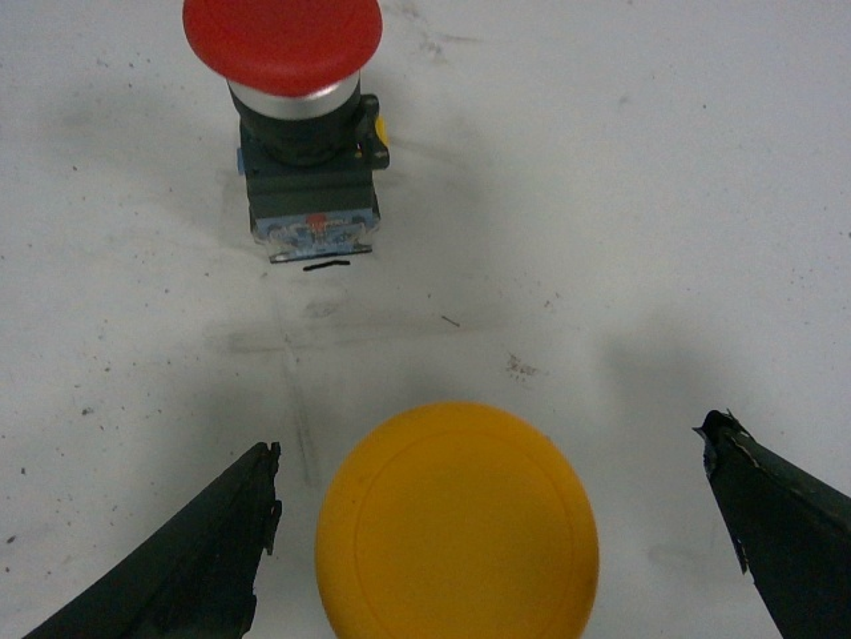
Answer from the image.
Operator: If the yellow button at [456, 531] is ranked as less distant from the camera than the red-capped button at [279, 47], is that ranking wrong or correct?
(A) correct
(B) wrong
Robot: (A) correct
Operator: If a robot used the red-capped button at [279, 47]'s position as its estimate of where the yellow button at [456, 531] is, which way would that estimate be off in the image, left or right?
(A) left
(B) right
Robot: (A) left
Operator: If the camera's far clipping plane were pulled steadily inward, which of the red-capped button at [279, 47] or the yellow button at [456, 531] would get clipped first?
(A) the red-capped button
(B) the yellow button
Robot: (A) the red-capped button
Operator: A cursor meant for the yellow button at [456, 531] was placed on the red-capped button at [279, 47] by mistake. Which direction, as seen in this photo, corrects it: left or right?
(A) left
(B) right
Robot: (B) right
